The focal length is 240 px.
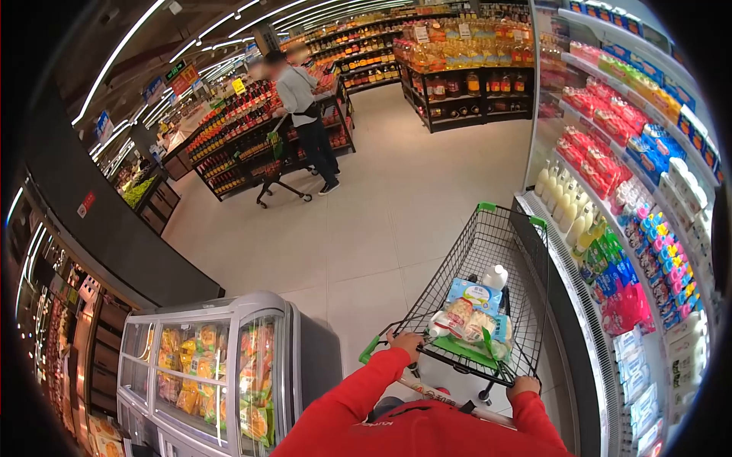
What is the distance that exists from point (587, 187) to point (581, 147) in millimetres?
216

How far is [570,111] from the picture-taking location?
2.395ft

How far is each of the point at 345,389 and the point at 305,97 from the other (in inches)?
82.92

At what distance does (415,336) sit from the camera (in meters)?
0.61

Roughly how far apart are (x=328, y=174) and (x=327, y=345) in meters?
1.89

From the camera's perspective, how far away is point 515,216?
1616 mm

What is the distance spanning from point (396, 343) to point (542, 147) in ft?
4.36

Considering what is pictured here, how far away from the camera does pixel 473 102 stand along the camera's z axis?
93.62 inches

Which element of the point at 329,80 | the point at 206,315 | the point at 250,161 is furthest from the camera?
the point at 250,161

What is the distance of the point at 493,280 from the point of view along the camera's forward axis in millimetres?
901

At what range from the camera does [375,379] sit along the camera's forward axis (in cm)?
44.2

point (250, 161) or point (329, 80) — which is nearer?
point (329, 80)

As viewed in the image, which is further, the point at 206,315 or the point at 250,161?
the point at 250,161

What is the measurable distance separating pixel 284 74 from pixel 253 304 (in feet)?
5.60

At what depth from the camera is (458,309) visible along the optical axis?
93.5 centimetres

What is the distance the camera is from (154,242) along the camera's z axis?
1.51 m

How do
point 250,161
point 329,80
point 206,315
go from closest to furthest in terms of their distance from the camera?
point 206,315, point 329,80, point 250,161

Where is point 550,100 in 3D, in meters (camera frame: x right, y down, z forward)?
(2.460, -1.892, 2.057)

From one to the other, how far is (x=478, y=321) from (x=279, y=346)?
2.820ft

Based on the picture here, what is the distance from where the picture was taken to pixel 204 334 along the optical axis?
1.04 meters

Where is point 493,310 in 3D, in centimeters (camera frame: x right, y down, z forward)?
(55.9, 32.1, 92.3)

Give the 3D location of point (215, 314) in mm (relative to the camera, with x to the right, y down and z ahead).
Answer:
(-719, 349, 888)
